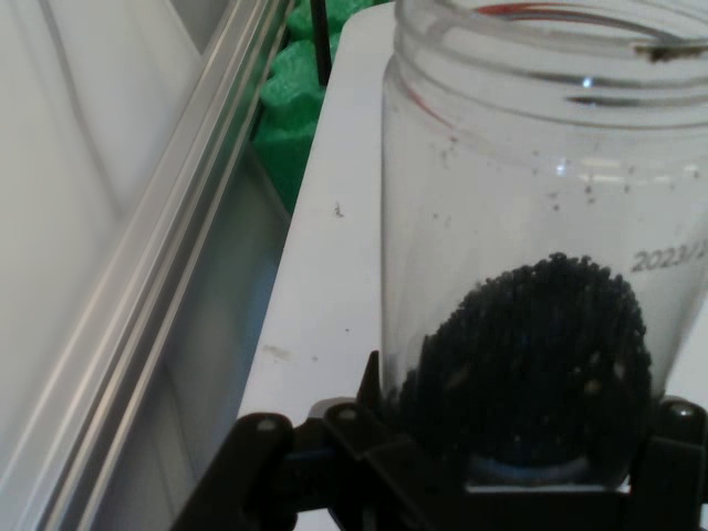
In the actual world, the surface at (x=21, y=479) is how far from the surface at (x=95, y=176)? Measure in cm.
approximately 27.7 cm

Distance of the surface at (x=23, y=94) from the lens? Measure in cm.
approximately 55.0 cm

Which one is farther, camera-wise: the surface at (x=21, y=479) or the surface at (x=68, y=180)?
the surface at (x=68, y=180)

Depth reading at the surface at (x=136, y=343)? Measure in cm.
approximately 53.7 cm

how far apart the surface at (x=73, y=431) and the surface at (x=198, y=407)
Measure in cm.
approximately 26.3 cm

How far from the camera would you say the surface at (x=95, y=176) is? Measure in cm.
approximately 61.9 cm

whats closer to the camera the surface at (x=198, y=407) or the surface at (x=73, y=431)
the surface at (x=73, y=431)

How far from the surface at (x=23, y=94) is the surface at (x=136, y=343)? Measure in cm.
approximately 22.4 cm

